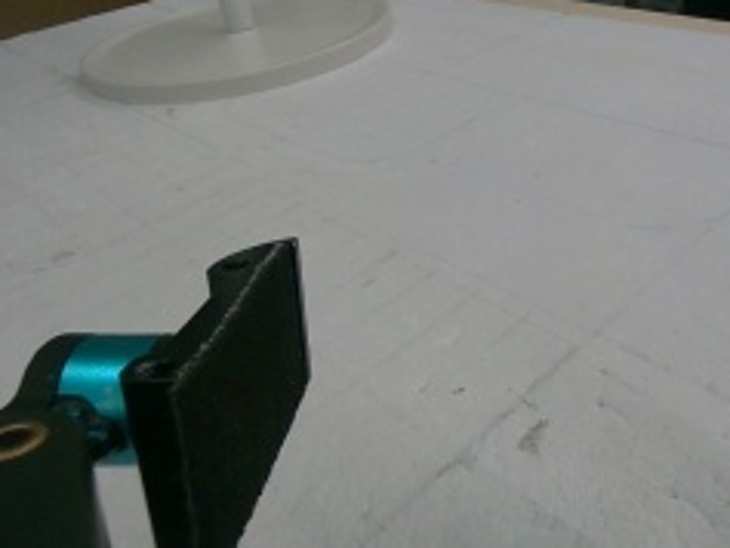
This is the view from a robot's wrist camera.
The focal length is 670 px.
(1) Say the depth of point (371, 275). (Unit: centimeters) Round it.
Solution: 23 centimeters.
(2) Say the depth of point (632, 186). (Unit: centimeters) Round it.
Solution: 24 centimeters.
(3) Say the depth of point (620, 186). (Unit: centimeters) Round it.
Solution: 24 centimeters.
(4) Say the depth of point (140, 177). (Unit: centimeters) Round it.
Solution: 33 centimeters.
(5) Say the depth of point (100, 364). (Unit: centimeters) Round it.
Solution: 8 centimeters.
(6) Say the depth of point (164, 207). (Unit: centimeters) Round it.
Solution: 30 centimeters.
